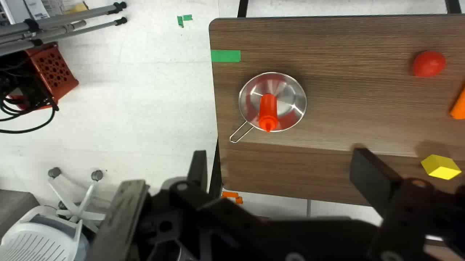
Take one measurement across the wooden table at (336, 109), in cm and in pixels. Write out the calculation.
Physical size ≈ 45.9 cm
Opposite edges: (216, 112), (449, 108)
Size in pixels = √((449 - 216)² + (112 - 108)²) = 233 px
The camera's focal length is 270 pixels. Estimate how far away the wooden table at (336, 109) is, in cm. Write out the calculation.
Depth = focal length · physical size / size in pixels = 270 · 45.9 / 233 = 53.2 cm
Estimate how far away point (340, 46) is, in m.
0.481
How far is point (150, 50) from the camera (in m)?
1.306
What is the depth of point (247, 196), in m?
1.820
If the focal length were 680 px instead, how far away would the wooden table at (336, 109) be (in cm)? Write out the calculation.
Depth = focal length · physical size / size in pixels = 680 · 45.9 / 233 = 134.0 cm
